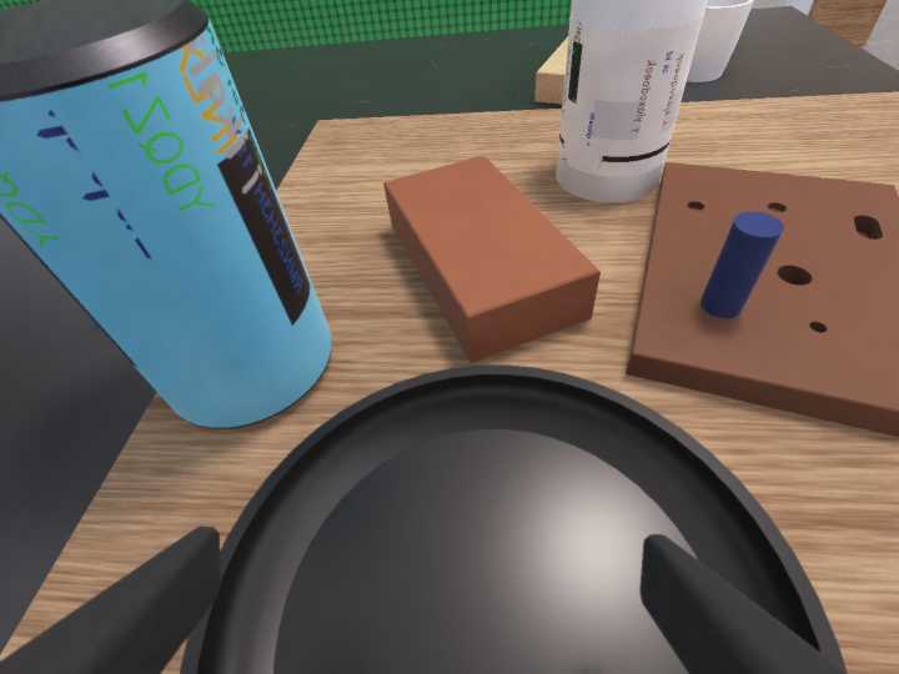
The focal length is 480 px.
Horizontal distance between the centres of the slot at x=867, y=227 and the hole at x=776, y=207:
0.035m
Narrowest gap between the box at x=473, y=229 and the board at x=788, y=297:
0.017m
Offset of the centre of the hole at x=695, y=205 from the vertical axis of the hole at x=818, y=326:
0.082m
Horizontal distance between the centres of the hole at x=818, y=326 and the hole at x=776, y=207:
0.077m
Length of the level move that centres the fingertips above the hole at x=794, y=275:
0.180m
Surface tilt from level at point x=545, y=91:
90 degrees
